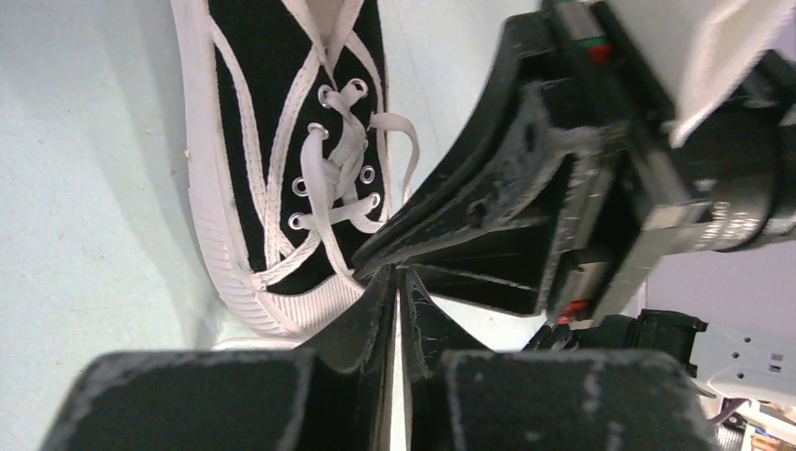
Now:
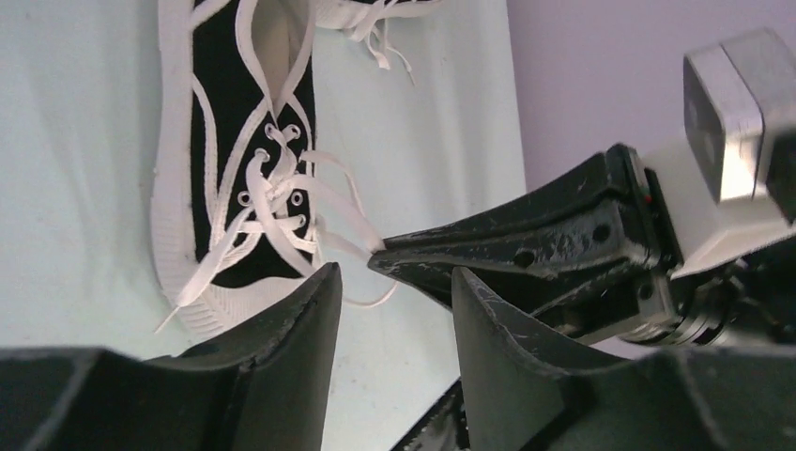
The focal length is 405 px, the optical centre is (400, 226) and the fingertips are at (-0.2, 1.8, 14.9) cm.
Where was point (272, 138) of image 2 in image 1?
[329, 106]
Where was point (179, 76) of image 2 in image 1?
[194, 21]
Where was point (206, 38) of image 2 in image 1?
out of view
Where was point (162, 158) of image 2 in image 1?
[192, 138]
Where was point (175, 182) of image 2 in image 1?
[211, 173]
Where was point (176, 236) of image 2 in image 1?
[224, 240]
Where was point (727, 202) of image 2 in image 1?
out of view
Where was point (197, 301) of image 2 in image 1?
[259, 313]
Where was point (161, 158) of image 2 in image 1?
[191, 137]
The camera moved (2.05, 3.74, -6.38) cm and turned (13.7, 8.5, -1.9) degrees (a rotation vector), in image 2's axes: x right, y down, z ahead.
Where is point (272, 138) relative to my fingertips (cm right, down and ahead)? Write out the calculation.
In image 1: (329, 106)
Lens distortion: small
Without the rotation = (329, 106) rotated by (-13.7, -8.5, 1.9) degrees = (272, 201)
Disparity in y = 201 - 138 = 63 px
Pixels from centre = 201 - 226 = -25 px
Depth = (focal length * move down - pixels from centre * move ahead) / disparity = (405 * 3.74 - (-25) * (-6.38)) / 63 = (1514.7 - 159.5) / 63 = 1355.2 / 63 = 21.5 cm
Right of the camera = (x - centre x) * depth / focal length = (272 - 400) * 21.5 / 405 = -6.8 cm
Down from the camera = (y - centre y) * depth / focal length = (138 - 226) * 21.5 / 405 = -4.7 cm
From the fingertips = (right, down, depth) - fingertips = (-6.8, -4.7, 21.5) - (-0.2, 1.8, 14.9) = (-6.6, -6.5, 6.6) cm
Between the fingers? no
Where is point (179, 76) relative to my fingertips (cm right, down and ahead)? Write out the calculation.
In image 1: (194, 21)
Lens distortion: small
Without the rotation = (194, 21) rotated by (-13.7, -8.5, 1.9) degrees = (141, 112)
Disparity in x = 141 - 179 = -38 px
Pixels from centre = 141 - 400 = -259 px
Depth = (focal length * move right - pixels from centre * move ahead) / disparity = (405 * 2.05 - (-259) * (-6.38)) / (-38) = (830.25 - 1652.42) / (-38) = -822.17 / (-38) = 21.6 cm
Right of the camera: about -11.9 cm
Down from the camera: about -8.1 cm
From the fingertips = (right, down, depth) - fingertips = (-11.9, -8.1, 21.6) - (-0.2, 1.8, 14.9) = (-11.7, -9.9, 6.7) cm
Between the fingers? no
